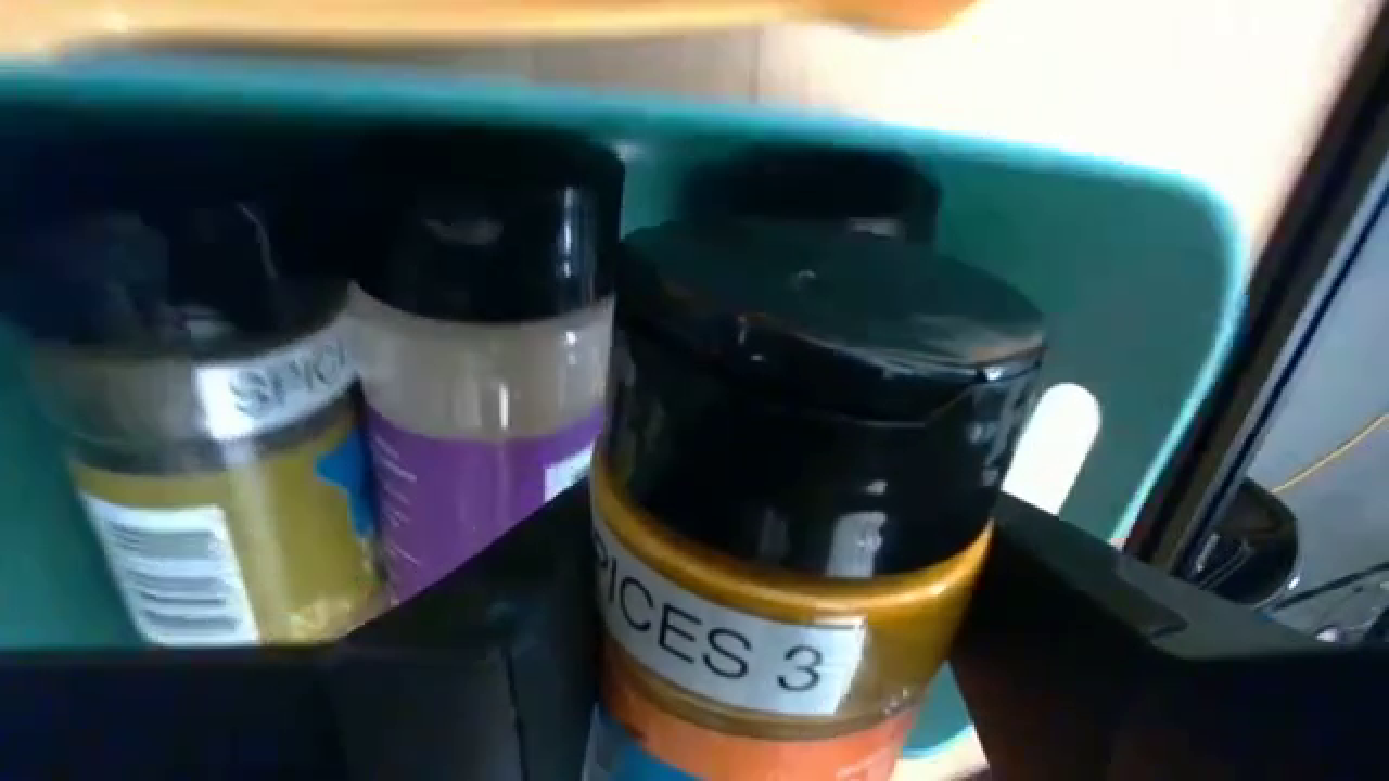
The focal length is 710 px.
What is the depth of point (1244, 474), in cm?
29.4
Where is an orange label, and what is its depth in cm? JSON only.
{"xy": [647, 745], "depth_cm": 7.9}
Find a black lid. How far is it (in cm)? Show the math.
Location: (804, 302)
Edges: (621, 279), (1041, 359)
Span in the image = sqrt((1041 - 621)**2 + (359 - 279)**2) = 428 px
True span ~ 4.0 cm
Distance = focal length * true span / span in the image = 710 * 4.0 / 428 = 6.6 cm
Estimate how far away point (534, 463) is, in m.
0.119
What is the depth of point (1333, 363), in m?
0.276
